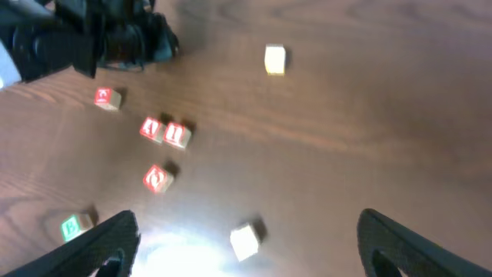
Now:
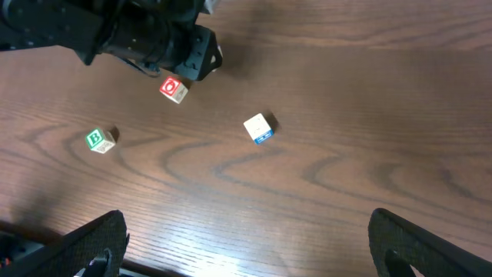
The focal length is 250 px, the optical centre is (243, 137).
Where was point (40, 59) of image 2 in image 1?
[18, 116]
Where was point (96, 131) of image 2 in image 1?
[72, 219]
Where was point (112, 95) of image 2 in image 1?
[93, 170]
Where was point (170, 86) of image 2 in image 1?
[154, 178]
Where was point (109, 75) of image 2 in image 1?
[91, 145]
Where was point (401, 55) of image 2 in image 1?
[399, 169]
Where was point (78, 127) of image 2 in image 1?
[54, 202]
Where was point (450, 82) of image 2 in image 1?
[447, 208]
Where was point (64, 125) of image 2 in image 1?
[40, 199]
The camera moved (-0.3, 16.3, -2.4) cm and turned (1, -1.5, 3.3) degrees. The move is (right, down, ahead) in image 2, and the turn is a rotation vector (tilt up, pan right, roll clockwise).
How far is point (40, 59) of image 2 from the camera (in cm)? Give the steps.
Same point in image 1: (18, 116)
Lens distortion: small
Corrected for the turn = (18, 116) rotated by (-1, 1.5, -3.3) degrees = (29, 133)
Disparity in y = 133 − 59 = 74 px
Pixels from centre = 133 − 137 = -4 px
Depth = (focal length × move down − pixels from centre × move ahead) / disparity = (250 × 16.3 − (-4) × (-2.4)) / 74 = (4075 − 9.6) / 74 = 4065.4 / 74 = 54.9 cm
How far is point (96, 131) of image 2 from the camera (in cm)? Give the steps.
Same point in image 1: (72, 219)
Lens distortion: small
Corrected for the turn = (72, 219) rotated by (-1, 1.5, -3.3) degrees = (85, 232)
Disparity in y = 232 − 131 = 101 px
Pixels from centre = 232 − 137 = 95 px
Depth = (focal length × move down − pixels from centre × move ahead) / disparity = (250 × 16.3 − 95 × (-2.4)) / 101 = (4075 − (-228)) / 101 = 4303 / 101 = 42.6 cm
